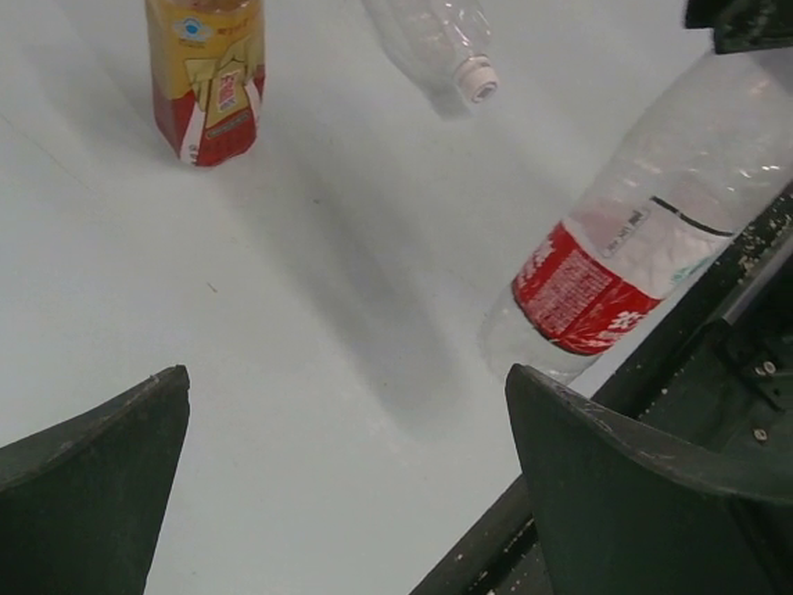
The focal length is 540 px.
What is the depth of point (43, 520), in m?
0.081
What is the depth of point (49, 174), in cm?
37.3
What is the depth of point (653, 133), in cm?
21.9
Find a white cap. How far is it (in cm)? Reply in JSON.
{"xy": [477, 81], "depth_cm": 43.4}
